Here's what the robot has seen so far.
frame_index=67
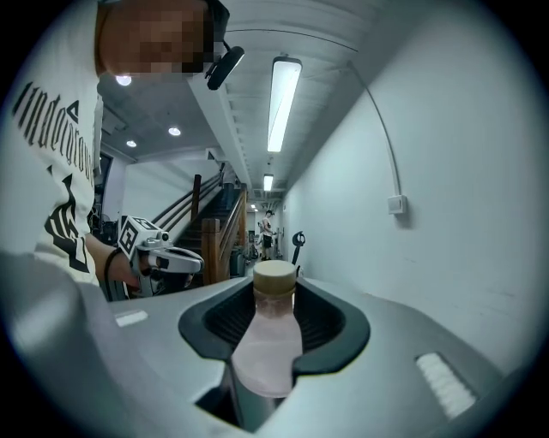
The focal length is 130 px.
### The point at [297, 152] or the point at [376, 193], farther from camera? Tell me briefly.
The farther one is the point at [297, 152].

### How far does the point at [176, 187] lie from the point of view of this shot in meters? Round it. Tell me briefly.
2.8 m.

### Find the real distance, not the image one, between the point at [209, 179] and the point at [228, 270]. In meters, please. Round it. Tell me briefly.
My estimate is 3.6 m.

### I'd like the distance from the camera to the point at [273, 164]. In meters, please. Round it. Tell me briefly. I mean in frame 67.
I'd estimate 3.0 m.

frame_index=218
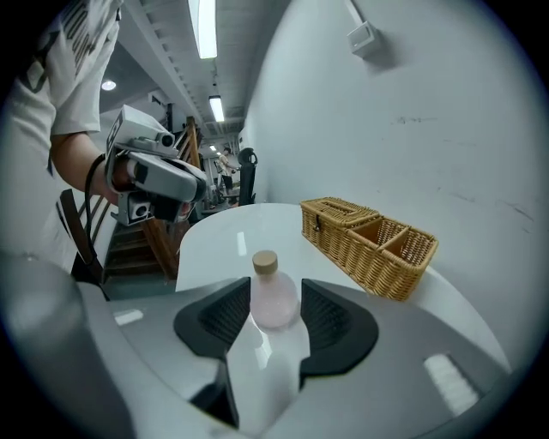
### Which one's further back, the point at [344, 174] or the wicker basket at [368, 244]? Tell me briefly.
The point at [344, 174] is more distant.

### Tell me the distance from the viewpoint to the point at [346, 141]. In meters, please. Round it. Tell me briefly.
The depth is 0.4 m.

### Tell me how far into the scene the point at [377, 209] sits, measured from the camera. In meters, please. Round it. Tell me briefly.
Looks like 0.4 m.

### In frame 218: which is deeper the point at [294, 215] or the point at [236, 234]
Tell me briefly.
It's the point at [294, 215].

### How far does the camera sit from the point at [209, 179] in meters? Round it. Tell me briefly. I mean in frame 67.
It's 4.5 m away.

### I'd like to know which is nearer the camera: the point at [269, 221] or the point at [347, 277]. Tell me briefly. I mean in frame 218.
The point at [347, 277].

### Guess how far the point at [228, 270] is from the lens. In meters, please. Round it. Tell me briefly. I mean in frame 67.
It's about 2.4 m away.

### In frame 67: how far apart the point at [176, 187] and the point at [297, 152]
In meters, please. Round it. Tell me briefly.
Around 3.1 m, point to point.

